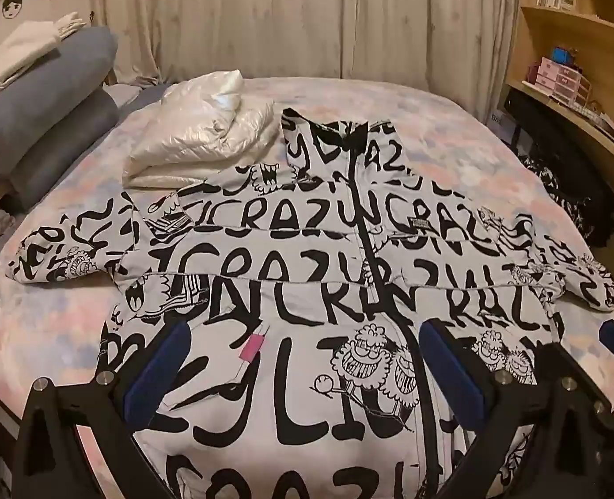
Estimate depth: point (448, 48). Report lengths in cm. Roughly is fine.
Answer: roughly 111 cm
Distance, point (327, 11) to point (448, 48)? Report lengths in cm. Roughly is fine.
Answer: roughly 73 cm
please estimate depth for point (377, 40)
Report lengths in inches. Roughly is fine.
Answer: roughly 47 in
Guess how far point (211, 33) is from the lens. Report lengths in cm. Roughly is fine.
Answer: roughly 120 cm
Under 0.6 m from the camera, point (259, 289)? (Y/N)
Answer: Y
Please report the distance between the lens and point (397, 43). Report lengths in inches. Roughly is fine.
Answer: roughly 47 in
